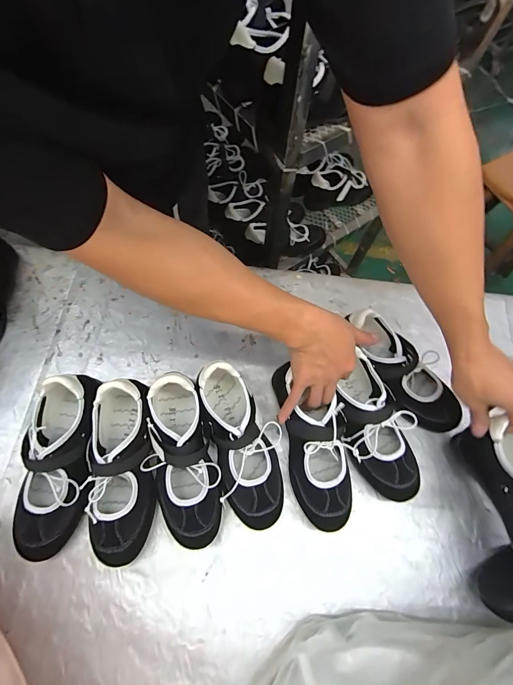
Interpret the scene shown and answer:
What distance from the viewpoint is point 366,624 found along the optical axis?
395mm

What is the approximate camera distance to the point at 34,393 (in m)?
0.527

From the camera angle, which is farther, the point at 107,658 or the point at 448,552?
the point at 448,552

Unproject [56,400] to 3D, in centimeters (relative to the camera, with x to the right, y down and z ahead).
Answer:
(-30.0, 8.7, 49.3)

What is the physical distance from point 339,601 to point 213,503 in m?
0.213

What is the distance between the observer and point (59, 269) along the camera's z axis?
0.612 metres

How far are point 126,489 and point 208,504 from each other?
13.1 cm

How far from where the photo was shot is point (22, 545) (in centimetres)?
42.5

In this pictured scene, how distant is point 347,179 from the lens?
0.914 meters

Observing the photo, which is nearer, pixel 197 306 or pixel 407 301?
pixel 197 306

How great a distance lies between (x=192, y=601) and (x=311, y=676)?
0.168 metres

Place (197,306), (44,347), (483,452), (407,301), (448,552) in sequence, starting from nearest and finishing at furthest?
(197,306) < (483,452) < (448,552) < (44,347) < (407,301)

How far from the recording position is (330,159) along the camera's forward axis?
941mm

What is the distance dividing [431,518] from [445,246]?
393 millimetres

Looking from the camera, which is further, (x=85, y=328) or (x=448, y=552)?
(x=85, y=328)

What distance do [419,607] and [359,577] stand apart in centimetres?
8.5

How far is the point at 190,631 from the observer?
1.385ft

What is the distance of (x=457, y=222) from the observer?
30.9 centimetres

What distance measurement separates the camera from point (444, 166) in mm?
290

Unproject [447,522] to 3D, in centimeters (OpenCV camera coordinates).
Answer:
(28.0, 26.3, 48.1)

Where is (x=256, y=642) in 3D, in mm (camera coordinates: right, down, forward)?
(0, 383, 421)

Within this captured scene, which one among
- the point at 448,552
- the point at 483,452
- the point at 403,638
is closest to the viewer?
the point at 403,638

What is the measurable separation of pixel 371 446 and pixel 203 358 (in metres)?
0.294
